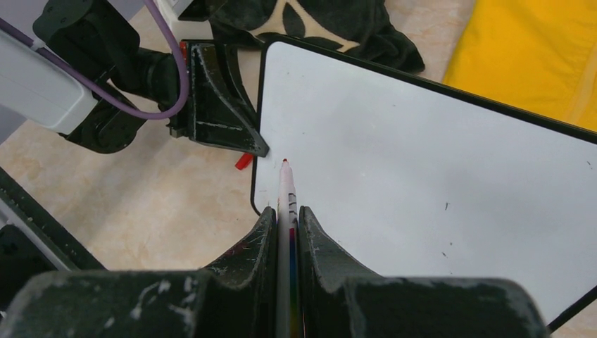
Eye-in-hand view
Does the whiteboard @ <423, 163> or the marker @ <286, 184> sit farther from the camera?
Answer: the whiteboard
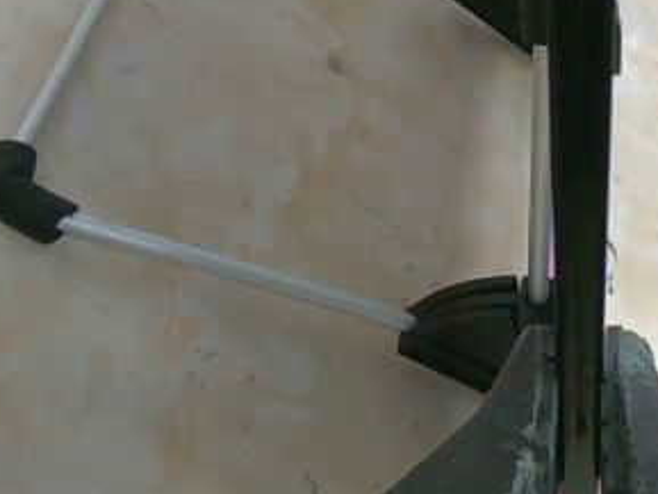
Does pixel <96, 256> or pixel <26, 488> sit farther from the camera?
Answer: pixel <96, 256>
